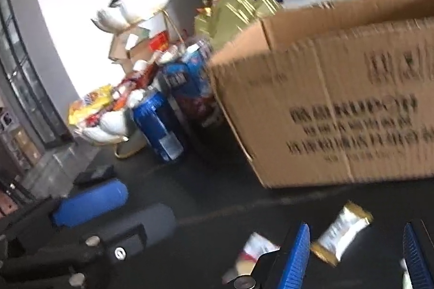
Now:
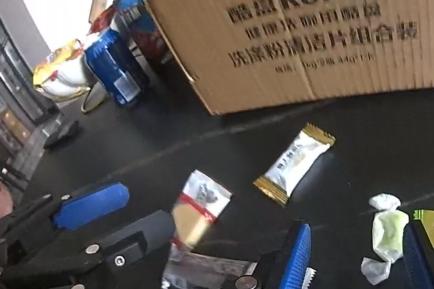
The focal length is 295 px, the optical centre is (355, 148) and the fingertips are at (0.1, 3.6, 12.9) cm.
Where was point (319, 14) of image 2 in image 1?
[363, 121]
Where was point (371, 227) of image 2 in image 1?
[402, 281]
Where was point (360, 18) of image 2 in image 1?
[395, 126]
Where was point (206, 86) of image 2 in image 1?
[262, 164]
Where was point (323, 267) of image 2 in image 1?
out of view
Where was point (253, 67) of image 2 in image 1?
[307, 155]
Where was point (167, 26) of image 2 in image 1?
[234, 115]
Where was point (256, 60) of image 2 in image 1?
[310, 150]
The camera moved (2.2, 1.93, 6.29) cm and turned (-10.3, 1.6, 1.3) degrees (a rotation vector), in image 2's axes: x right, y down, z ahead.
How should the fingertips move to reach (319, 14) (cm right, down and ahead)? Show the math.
Same point in image 1: (363, 121)
Lens distortion: too large to triangulate
Estimated depth: about 16.6 cm
Right of the camera: about -2.2 cm
Down from the camera: about -8.2 cm
Offset = (right, down, depth) - fingertips = (-2.2, -8.2, 16.6) - (0.1, 3.6, 12.9) = (-2.3, -11.8, 3.7) cm
Between the fingers? no
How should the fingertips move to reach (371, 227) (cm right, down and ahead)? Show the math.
Same point in image 1: (402, 281)
Lens distortion: too large to triangulate
Estimated depth: about 16.0 cm
Right of the camera = (x - centre x) * depth / focal length = (371 - 355) * 16.0 / 295 = 0.9 cm
Down from the camera = (y - centre y) * depth / focal length = (227 - 148) * 16.0 / 295 = 4.3 cm
Offset = (right, down, depth) - fingertips = (0.9, 4.3, 16.0) - (0.1, 3.6, 12.9) = (0.8, 0.7, 3.1) cm
Between the fingers? no
